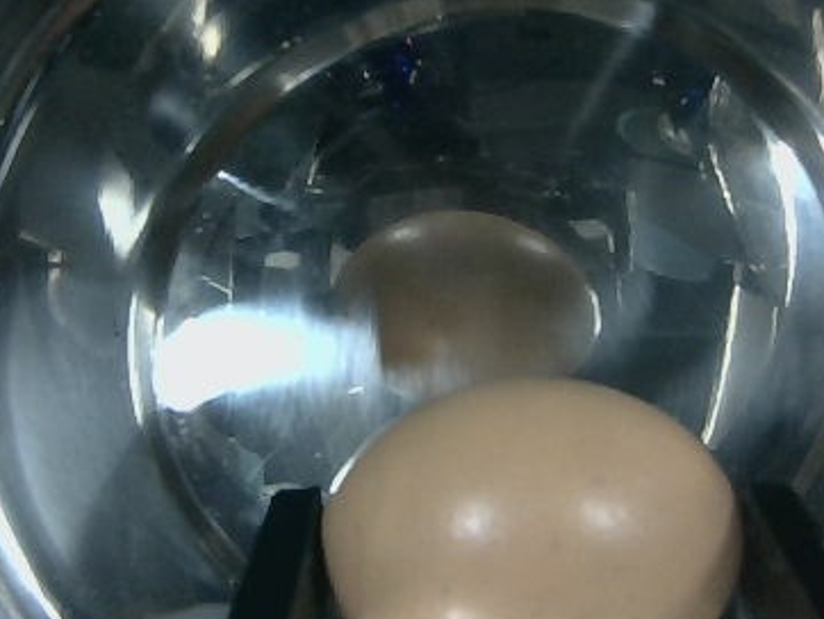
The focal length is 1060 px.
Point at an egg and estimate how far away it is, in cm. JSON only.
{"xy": [533, 542], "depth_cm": 12.9}
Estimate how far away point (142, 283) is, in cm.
17.6
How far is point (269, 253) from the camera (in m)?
0.188
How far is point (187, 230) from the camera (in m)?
0.181
